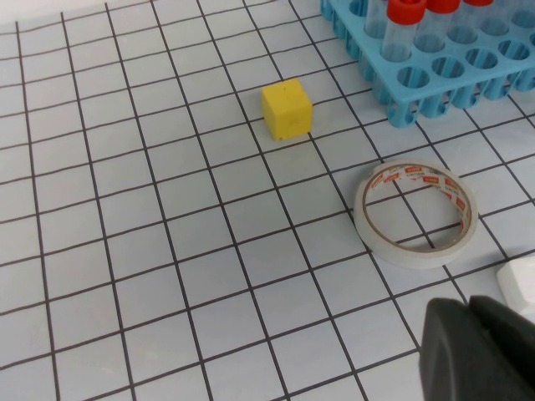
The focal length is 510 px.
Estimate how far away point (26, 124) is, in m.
0.487
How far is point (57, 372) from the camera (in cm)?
35.2
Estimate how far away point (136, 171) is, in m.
0.453
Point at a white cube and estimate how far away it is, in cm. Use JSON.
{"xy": [517, 275], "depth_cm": 36.5}
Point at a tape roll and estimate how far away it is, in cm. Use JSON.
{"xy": [415, 170], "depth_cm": 43.1}
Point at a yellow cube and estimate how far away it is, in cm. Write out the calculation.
Position in the image: (287, 104)
Edge pixels: (278, 82), (296, 136)
Size in the image = sqrt((296 - 278)^2 + (136 - 82)^2) = 57 px
Physical size: about 5.0 cm
Distance = focal length * physical size / size in the image = 510 * 5.0 / 57 = 44.7 cm
